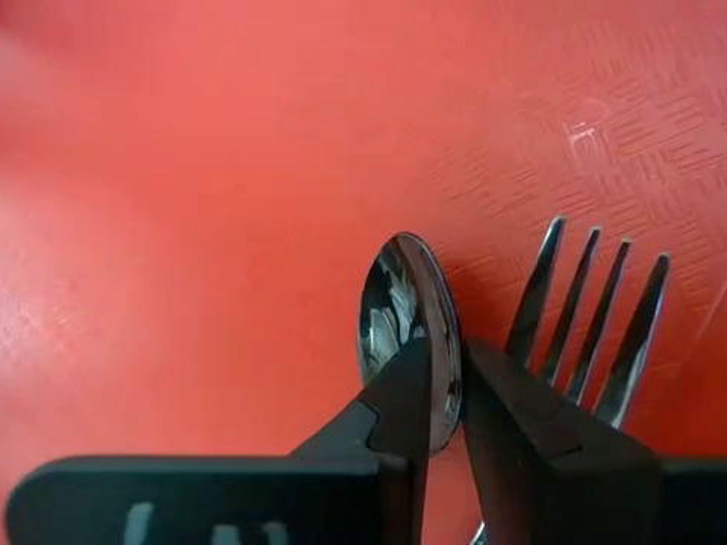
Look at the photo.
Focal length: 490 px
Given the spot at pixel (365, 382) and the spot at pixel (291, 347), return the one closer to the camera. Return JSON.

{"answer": "spot at pixel (365, 382)"}

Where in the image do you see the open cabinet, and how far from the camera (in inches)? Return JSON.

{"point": null, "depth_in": null}

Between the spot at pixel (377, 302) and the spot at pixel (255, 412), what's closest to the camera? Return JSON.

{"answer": "spot at pixel (377, 302)"}

